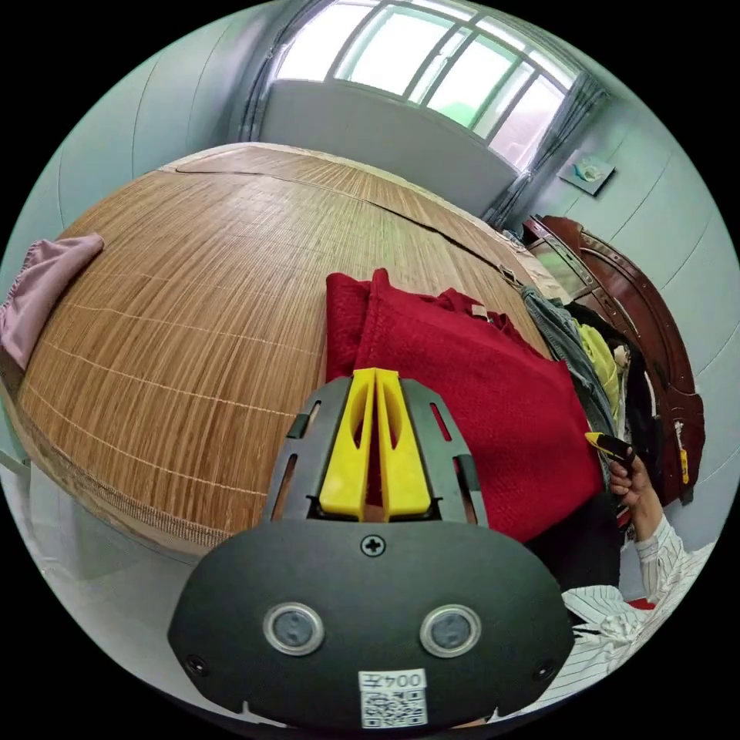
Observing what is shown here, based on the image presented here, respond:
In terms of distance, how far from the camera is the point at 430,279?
0.459 meters

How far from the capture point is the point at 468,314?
16.66 inches

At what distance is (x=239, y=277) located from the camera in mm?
256

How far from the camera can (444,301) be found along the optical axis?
1.310ft

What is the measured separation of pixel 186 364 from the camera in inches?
6.93

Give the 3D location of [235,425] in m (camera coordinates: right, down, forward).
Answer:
(-0.125, 0.046, 0.172)

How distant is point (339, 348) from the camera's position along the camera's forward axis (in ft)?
0.738

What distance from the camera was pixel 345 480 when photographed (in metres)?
0.068

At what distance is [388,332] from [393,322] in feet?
0.072

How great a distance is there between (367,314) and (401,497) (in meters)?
0.221

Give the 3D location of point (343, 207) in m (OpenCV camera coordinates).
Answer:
(-0.081, -0.471, 0.499)

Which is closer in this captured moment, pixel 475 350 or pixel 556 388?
pixel 475 350

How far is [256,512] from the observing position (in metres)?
0.143

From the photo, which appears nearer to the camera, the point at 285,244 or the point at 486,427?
the point at 486,427

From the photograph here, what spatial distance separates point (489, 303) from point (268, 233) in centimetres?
56.6

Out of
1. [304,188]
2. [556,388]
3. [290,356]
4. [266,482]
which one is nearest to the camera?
[266,482]

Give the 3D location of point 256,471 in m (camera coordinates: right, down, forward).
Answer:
(-0.100, 0.082, 0.161)

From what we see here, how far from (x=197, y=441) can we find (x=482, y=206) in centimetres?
298.0

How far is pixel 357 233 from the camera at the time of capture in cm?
44.1

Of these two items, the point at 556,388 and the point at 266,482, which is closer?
the point at 266,482

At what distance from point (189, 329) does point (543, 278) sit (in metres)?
1.882

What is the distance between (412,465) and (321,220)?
1.769ft

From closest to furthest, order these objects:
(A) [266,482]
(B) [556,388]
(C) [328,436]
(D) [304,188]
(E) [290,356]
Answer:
(C) [328,436] → (A) [266,482] → (E) [290,356] → (B) [556,388] → (D) [304,188]
